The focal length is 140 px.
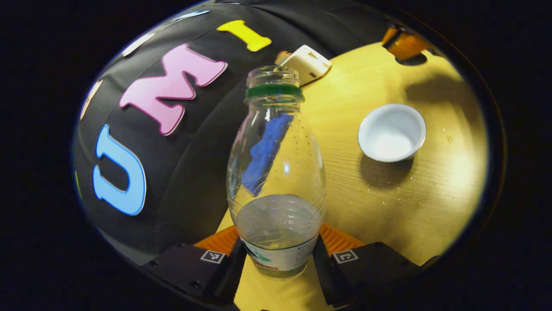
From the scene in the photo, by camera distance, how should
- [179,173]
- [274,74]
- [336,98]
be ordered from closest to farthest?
1. [274,74]
2. [336,98]
3. [179,173]

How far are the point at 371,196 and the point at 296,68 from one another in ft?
1.76

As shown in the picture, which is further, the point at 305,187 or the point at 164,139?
the point at 164,139

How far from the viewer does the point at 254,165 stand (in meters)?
0.07

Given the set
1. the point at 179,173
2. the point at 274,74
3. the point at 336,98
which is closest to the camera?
the point at 274,74

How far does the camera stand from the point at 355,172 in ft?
0.59

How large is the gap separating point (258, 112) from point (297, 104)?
2.2cm

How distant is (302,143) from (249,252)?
3.71 inches

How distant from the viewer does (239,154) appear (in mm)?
70

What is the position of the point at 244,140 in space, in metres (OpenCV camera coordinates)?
(-0.016, -0.010, 0.069)

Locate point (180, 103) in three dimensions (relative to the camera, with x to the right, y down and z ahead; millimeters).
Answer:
(-307, -199, 332)

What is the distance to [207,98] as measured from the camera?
14.96 inches

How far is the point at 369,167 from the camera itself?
162 millimetres

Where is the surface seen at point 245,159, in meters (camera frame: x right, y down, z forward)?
(-0.015, 0.001, 0.068)

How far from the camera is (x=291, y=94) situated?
0.07 metres

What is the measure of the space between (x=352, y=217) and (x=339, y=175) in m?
0.08

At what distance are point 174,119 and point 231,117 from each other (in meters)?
0.20

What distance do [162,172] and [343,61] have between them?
31.55 inches

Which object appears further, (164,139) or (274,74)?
(164,139)

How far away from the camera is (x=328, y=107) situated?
0.31 metres

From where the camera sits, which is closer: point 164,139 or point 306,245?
point 306,245

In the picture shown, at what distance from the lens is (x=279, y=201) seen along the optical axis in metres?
0.07

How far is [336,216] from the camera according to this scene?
16.4 centimetres
